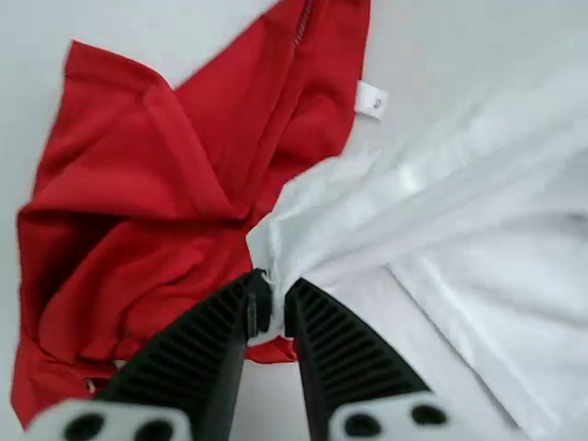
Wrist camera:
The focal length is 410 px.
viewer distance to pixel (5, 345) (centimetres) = 29.7
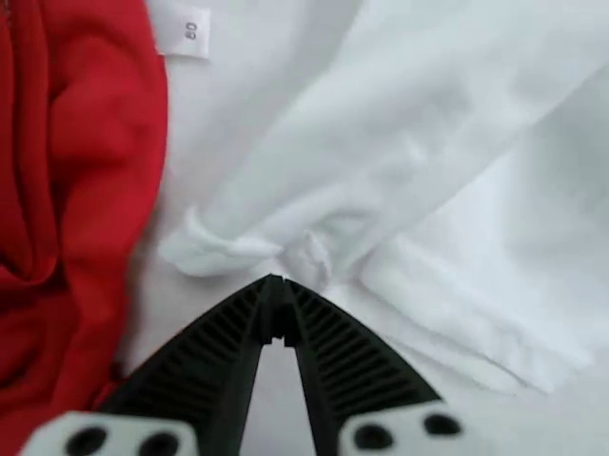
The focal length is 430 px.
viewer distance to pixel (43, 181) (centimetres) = 13.1
